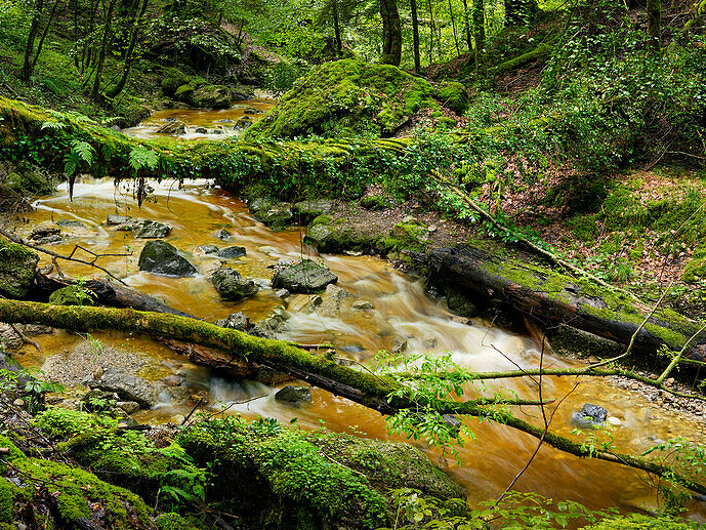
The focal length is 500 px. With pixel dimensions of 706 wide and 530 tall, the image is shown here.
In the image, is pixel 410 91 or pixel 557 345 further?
pixel 410 91

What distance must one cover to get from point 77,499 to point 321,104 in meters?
11.0

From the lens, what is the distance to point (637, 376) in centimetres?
430

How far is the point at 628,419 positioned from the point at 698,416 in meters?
0.87

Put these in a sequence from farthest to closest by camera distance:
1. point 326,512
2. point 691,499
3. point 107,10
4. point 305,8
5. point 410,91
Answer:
point 305,8 > point 107,10 > point 410,91 > point 691,499 > point 326,512

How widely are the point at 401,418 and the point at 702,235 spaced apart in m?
7.23

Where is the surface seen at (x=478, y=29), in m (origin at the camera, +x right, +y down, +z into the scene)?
(3.89, -7.33, 15.68)

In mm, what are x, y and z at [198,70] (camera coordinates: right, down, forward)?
(-7459, -9403, 24354)

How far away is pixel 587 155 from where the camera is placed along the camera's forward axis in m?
9.77

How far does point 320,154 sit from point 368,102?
5.94 m

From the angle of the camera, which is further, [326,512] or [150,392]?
[150,392]

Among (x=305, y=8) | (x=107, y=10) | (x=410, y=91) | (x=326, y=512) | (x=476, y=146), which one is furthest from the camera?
(x=305, y=8)

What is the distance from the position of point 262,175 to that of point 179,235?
5.01m

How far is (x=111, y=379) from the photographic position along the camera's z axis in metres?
5.82

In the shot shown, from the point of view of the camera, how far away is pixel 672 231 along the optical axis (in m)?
8.60

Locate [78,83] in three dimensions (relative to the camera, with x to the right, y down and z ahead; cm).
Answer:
(-902, -596, 1657)

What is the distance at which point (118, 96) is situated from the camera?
56.3 feet

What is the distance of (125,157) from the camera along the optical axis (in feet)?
17.3

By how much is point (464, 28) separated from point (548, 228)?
411 inches

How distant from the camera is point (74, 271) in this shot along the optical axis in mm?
8185

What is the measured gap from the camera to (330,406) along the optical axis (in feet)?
20.4

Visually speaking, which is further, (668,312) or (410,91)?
(410,91)

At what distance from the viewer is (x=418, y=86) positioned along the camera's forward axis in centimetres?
1348
